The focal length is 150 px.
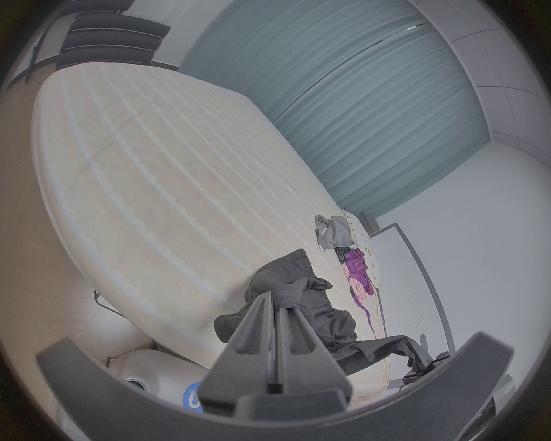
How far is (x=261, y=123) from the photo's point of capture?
928mm

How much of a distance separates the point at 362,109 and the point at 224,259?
177.0 centimetres

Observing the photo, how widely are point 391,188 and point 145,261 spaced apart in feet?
6.864

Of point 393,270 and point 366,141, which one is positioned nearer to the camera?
point 393,270

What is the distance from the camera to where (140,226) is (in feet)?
0.575

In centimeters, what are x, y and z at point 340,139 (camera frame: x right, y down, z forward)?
(68.7, -85.0, 137.6)

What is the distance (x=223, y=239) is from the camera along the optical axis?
284mm

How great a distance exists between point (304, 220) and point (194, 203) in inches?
17.46

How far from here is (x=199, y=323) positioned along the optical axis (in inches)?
6.92

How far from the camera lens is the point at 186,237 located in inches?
9.00

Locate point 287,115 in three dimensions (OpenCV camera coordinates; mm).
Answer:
(137, -1112, 1379)

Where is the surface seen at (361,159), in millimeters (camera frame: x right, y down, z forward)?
(946, -669, 1413)

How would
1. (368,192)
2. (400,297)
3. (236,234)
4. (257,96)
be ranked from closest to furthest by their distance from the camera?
(236,234) < (400,297) < (257,96) < (368,192)

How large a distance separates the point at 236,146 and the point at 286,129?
122.9 centimetres

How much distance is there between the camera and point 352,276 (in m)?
0.677

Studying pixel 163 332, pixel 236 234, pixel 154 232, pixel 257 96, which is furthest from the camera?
pixel 257 96

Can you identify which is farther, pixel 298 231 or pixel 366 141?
pixel 366 141

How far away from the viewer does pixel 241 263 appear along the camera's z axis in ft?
0.942

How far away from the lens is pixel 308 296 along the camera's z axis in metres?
0.353

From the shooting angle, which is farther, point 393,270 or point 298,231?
point 393,270

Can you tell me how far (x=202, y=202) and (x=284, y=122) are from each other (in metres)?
1.551

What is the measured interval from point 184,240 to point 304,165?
3.922 feet

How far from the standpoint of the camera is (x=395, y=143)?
1207 millimetres
